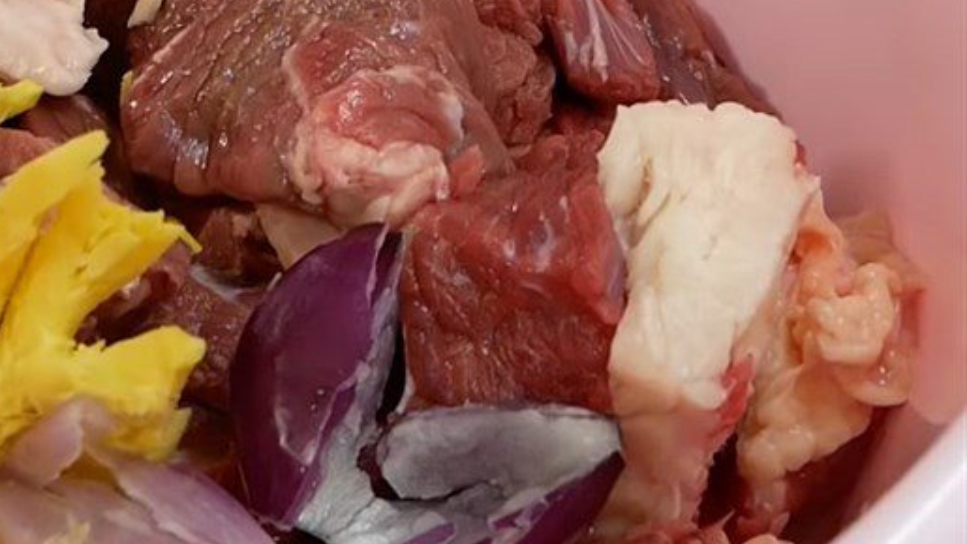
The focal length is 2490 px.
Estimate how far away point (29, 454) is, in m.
0.30
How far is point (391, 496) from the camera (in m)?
0.30
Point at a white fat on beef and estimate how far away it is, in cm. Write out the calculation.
Location: (688, 286)
Edges: (646, 526), (718, 105)
Size in the image = √((718 - 646)² + (526 - 105)²) = 427 px
True size ≈ 5.2 cm
Depth = focal length · true size / size in the image = 2490 · 5.2 / 427 = 30.3 cm
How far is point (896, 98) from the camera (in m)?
0.34
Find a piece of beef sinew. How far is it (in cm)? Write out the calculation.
Location: (314, 68)
Edges: (130, 79), (483, 60)
Size in the image = √((483 - 130)² + (79 - 60)²) = 354 px
True size ≈ 4.7 cm
Depth = focal length · true size / size in the image = 2490 · 4.7 / 354 = 33.1 cm
